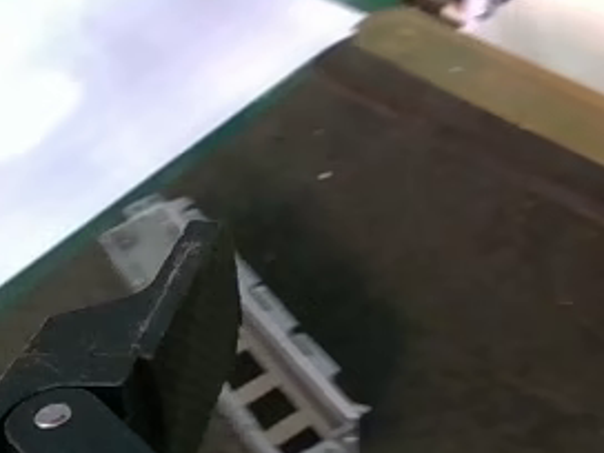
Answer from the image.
So is the spot at (198, 196) further from the camera than 10 in, would you say? Reply YES or NO.
=> YES.
So is the spot at (569, 345) further from the camera than 30 in, would you say? Reply YES or NO.
=> NO.
So is the spot at (476, 269) further from the camera than 7 in, would you say? Reply YES or NO.
=> YES.
So is the spot at (285, 152) further from the camera than 30 in, would you say? Reply YES or NO.
=> NO.
So is the spot at (587, 29) further from the camera than 40 in, would you say? Reply YES or NO.
=> NO.
So is the spot at (494, 172) further from the camera than 7 in, would you say? Reply YES or NO.
=> YES.
how far away is the spot at (320, 187) from the camera in this shot
=> 17.0 in.
Calculate the distance from the spot at (569, 345) to the spot at (476, 269).
=> 2.0 in.
